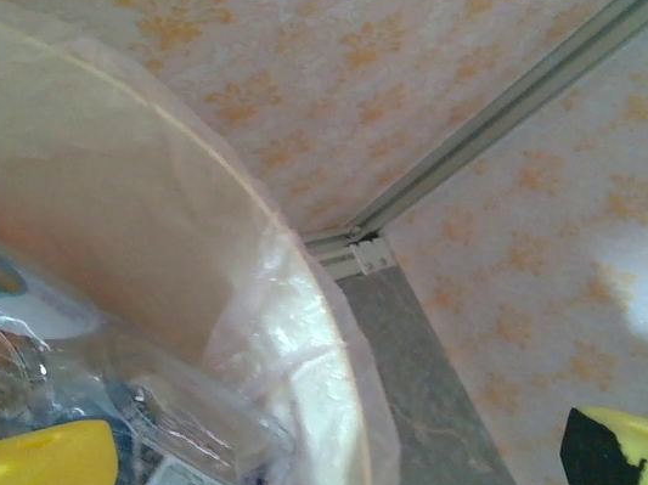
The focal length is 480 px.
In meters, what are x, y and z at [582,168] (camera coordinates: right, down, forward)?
(0.272, -0.078, 0.498)

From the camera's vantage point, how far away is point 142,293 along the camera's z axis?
241 mm

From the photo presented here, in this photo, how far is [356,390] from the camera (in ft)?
0.524

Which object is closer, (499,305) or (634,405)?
(634,405)

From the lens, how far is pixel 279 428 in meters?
0.177

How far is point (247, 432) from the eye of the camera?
175mm

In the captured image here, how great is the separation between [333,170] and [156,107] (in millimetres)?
343

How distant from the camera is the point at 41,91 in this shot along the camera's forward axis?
164 millimetres

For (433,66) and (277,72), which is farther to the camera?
(433,66)

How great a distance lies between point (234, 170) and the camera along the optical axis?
0.582 ft

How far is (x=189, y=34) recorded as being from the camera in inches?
9.86

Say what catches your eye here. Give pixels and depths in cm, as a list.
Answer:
- blue label [21,316]: 16.7 cm

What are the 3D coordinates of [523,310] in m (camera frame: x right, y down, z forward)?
(0.241, 0.082, 0.570)

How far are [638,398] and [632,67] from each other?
0.337 m

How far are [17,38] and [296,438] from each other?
0.526 ft

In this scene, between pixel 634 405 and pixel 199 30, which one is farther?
pixel 634 405

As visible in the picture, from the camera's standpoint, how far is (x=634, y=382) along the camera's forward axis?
49.4 cm

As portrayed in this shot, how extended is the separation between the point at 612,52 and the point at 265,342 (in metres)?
0.463
